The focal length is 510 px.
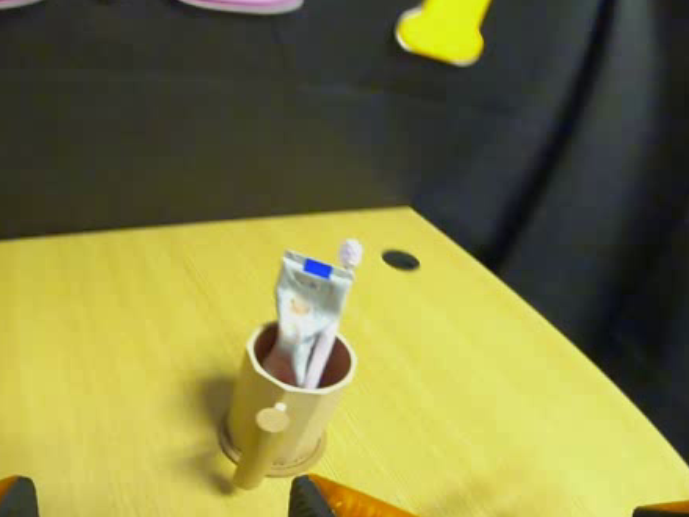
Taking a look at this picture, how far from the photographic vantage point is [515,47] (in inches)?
23.15

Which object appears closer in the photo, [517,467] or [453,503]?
[453,503]

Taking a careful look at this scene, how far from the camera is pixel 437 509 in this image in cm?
36.4

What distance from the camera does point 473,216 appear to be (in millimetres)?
834

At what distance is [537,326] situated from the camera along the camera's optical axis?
0.619m

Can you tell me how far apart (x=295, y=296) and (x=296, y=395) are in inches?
2.87

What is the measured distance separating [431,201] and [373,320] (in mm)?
286

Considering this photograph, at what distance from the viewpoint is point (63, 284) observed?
449 millimetres

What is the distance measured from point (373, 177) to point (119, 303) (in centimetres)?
37.6

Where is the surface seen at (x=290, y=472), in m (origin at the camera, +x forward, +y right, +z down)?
(0.355, -0.031, 0.186)

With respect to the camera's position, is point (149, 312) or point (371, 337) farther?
point (371, 337)

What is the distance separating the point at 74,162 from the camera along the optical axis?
0.429 metres

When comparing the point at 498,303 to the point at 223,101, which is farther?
the point at 498,303

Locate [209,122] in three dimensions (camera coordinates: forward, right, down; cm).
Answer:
(47.3, -12.9, -15.6)

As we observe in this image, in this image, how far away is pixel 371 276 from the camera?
2.030 ft

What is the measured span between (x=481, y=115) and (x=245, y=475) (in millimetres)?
575

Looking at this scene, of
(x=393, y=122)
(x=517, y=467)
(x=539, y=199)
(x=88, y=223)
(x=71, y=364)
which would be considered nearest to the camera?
(x=71, y=364)

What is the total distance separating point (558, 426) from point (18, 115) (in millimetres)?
629

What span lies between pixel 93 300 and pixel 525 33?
645mm

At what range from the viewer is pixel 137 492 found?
0.975 feet

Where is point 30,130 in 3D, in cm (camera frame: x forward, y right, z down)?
(37.7, -27.6, -13.8)

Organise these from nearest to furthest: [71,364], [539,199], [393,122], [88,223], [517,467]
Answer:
[71,364]
[517,467]
[88,223]
[393,122]
[539,199]

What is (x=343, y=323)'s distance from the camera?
52.9cm
